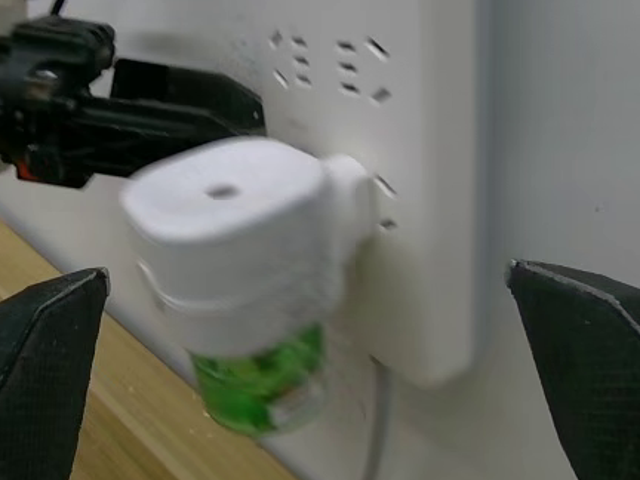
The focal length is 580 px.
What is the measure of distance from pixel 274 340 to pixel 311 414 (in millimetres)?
43

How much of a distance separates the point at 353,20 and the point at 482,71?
39 millimetres

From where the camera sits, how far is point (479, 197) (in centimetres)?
18.4

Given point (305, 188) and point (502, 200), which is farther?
point (502, 200)

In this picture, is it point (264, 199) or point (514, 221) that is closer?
point (264, 199)

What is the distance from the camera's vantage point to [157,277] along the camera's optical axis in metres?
0.15

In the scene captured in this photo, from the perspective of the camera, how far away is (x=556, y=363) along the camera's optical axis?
95 millimetres

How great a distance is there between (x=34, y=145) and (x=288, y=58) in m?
0.10

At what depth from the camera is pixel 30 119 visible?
204 mm

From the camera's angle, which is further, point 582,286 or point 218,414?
point 218,414

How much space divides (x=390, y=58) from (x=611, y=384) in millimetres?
112

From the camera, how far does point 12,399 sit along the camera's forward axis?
0.06m

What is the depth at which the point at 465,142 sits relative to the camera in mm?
171

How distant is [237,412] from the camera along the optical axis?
0.586 ft

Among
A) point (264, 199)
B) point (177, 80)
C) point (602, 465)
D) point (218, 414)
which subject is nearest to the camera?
point (602, 465)

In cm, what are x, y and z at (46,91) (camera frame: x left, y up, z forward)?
(9.9, 5.4, 20.0)

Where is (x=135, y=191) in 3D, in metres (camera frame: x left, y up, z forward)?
(0.050, 0.013, 0.154)

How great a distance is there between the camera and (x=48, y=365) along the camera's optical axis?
7.4 centimetres

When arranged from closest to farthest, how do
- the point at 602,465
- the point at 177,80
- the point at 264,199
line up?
the point at 602,465 < the point at 264,199 < the point at 177,80

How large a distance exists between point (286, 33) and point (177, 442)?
0.30m

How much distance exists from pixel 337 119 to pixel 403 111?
2.4 cm

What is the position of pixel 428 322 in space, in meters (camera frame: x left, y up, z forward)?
(-0.036, -0.028, 0.201)

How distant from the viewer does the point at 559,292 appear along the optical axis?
9.3cm
